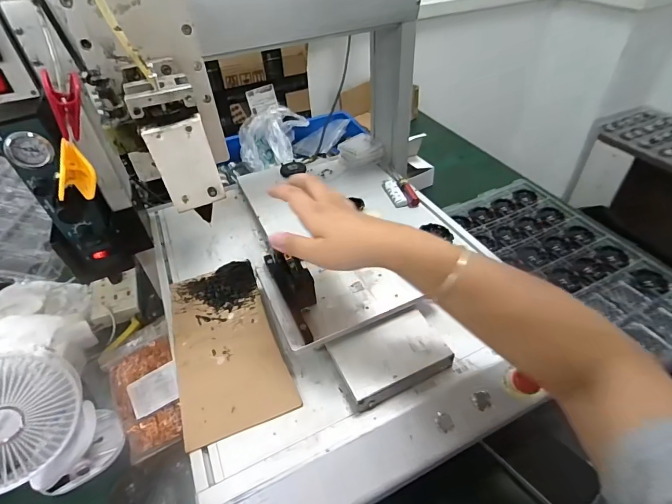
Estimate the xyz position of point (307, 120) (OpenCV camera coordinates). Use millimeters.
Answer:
(-80, -368, 1075)

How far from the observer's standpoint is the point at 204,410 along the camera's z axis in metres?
0.411

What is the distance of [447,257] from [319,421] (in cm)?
21.5

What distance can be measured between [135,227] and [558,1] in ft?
5.546

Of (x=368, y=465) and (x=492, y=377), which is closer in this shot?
(x=368, y=465)

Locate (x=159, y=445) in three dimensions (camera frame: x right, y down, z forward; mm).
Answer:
(-238, 262, 524)

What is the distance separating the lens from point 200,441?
1.276 feet

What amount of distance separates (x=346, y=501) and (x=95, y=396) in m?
0.459

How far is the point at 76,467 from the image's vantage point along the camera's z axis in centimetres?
49.5

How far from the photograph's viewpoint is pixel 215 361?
450mm

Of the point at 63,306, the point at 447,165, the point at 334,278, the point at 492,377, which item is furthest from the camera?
the point at 447,165

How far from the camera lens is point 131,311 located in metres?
0.692

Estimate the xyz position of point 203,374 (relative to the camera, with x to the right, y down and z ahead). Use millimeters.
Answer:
(-150, 139, 438)

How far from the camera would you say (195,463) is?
1.239 ft

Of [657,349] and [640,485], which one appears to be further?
[657,349]

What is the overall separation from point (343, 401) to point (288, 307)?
0.123 metres

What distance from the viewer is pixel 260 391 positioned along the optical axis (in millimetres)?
422

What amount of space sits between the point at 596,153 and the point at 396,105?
44.53 inches

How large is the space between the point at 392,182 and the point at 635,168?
4.646 ft

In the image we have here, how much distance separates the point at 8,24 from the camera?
40.2 cm

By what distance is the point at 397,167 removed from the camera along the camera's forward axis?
745 millimetres

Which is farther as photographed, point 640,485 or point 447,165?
point 447,165

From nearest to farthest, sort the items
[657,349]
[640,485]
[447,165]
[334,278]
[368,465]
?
[640,485] < [368,465] < [334,278] < [657,349] < [447,165]
